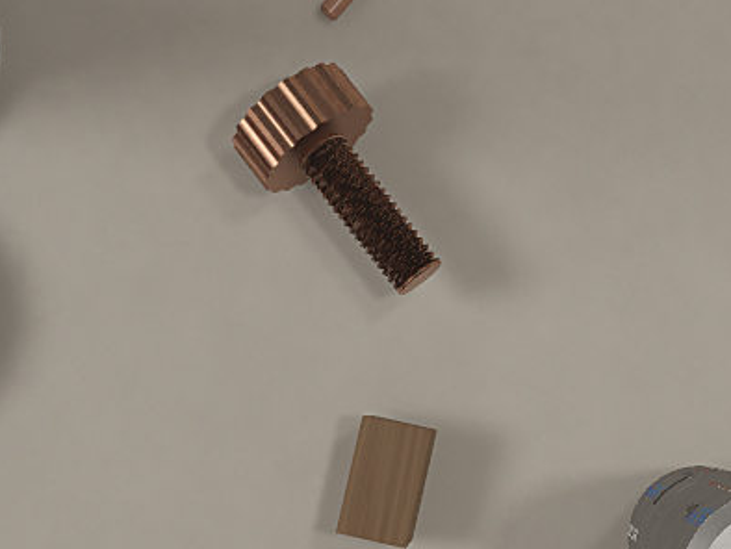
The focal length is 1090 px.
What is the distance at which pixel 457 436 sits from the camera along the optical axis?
40.2cm

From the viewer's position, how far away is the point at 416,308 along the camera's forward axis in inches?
16.18

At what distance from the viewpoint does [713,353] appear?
39.3 centimetres

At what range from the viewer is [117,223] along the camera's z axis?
43.2cm

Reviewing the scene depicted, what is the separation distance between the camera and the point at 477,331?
0.407 meters

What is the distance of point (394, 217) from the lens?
388mm

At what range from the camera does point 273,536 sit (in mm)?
407

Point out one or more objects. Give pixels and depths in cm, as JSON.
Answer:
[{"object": "block", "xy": [386, 481], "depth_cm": 37.9}, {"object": "bolt", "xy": [314, 147], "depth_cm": 39.0}]
